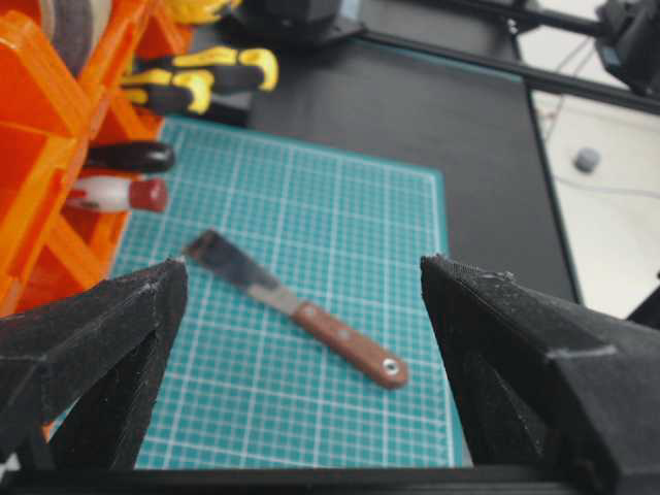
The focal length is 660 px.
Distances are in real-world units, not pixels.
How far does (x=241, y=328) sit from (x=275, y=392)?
59mm

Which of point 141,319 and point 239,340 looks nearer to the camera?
point 141,319

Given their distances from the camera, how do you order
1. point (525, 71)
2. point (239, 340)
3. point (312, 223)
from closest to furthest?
point (239, 340) → point (312, 223) → point (525, 71)

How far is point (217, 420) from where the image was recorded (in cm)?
45.7

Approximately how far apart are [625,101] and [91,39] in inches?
35.59

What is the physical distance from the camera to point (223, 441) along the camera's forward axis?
1.467ft

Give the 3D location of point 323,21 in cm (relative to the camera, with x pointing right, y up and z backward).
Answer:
(0.7, 28.3, -83.6)

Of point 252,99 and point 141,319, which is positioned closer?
point 141,319

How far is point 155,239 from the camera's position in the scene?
21.67 inches

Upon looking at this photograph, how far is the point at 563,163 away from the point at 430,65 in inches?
73.72

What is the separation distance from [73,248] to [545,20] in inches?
40.96

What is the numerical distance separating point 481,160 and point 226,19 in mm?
354

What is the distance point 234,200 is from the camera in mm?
601

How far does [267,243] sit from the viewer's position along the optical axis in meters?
0.574

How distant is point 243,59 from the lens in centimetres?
43.7

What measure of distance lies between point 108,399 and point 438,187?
1.893 ft

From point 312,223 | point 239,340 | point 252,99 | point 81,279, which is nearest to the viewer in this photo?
point 81,279

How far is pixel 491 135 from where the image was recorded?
76.0 cm

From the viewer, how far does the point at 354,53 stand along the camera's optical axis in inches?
32.14

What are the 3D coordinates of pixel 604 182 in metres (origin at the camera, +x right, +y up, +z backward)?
(1.094, 0.235, -2.496)

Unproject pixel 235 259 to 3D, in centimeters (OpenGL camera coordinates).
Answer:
(-6.9, -1.3, -54.9)

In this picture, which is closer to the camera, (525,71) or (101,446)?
(101,446)

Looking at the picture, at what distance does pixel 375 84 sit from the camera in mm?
781
